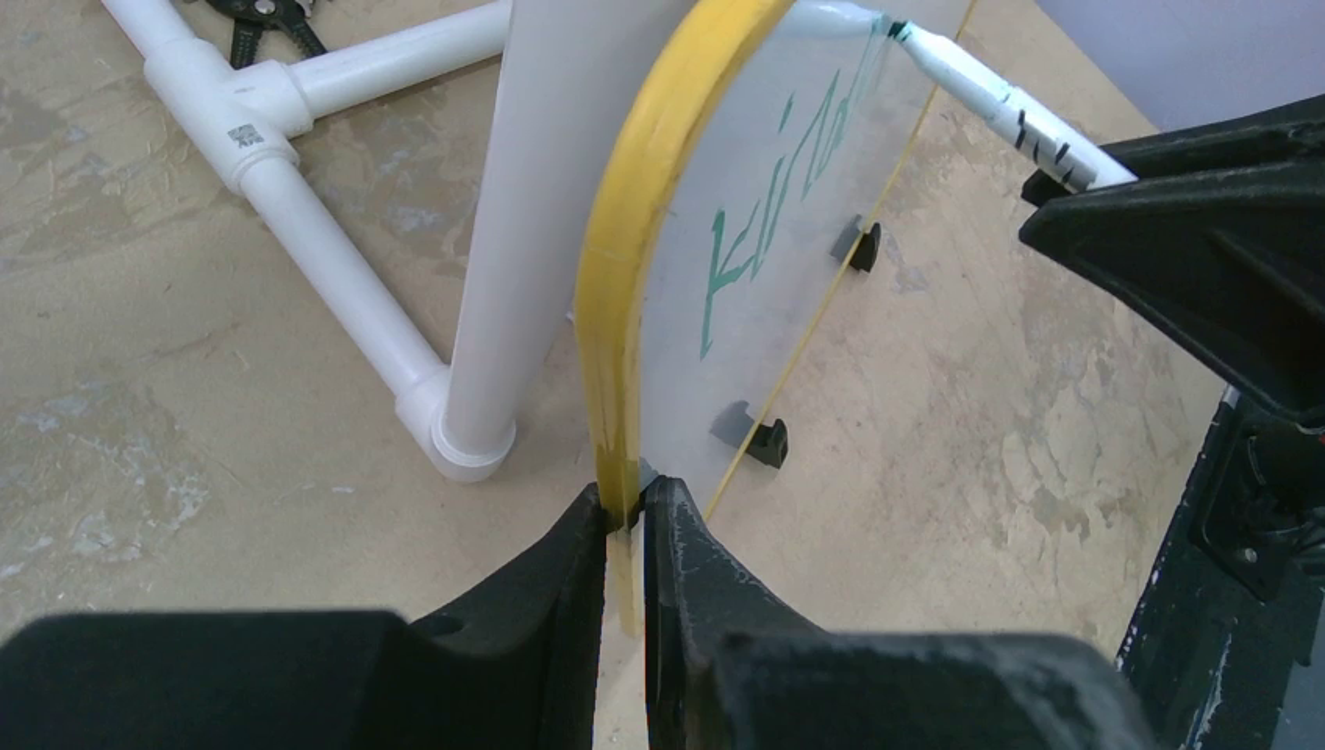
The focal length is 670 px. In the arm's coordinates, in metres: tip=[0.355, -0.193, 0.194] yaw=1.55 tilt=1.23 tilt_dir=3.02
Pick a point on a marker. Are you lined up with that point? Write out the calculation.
Marker: pixel (1019, 117)
Where the gripper would land if it went straight down: (541, 571)
Error right in the image ≈ 0.073 m
Error up in the image ≈ 0.079 m
Image right, in the arm's axes = (cos(yaw), sin(yaw)) = (cos(1.55), sin(1.55)) = (0.021, 1.000)
Image up, in the arm's axes = (-sin(yaw), cos(yaw)) = (-1.000, 0.021)
Move = error right × image right + error up × image up = 0.073 × (0.021, 1.000) + 0.079 × (-1.000, 0.021) = (-0.077, 0.075) m
Target = tip + move = (0.355, -0.193) + (-0.077, 0.075) = (0.278, -0.118) m
Distance to move = √((-0.077)² + 0.075²) = 0.107 m
Lined up (within 0.02 m)? 0.107 ≥ 0.02, so no
